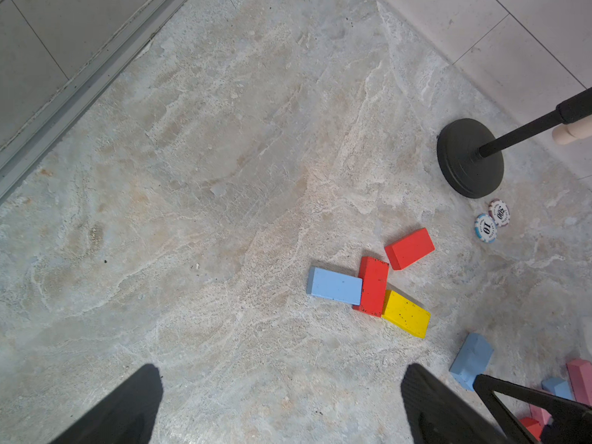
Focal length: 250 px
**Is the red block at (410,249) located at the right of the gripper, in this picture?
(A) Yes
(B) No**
A

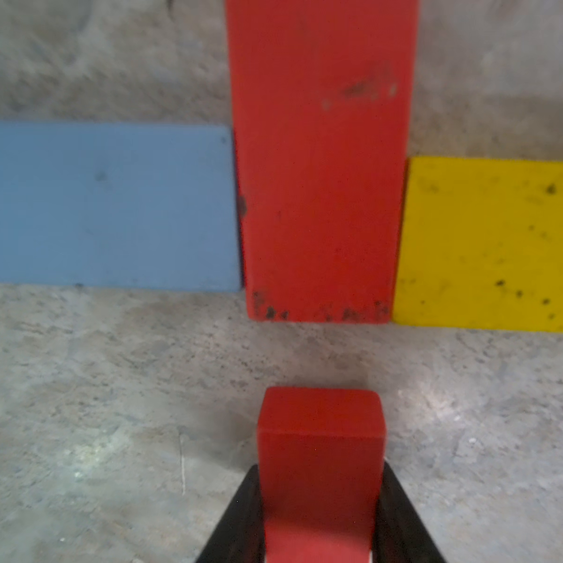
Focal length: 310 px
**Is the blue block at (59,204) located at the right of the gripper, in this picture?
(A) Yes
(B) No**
B

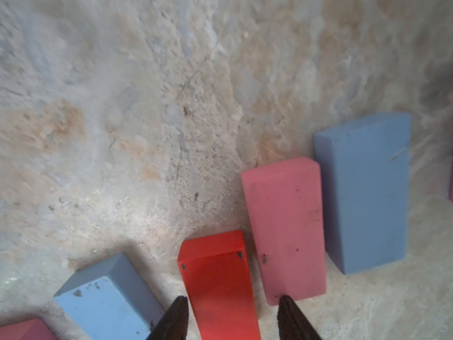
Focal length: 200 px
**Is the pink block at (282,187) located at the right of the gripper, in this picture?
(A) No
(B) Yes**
B

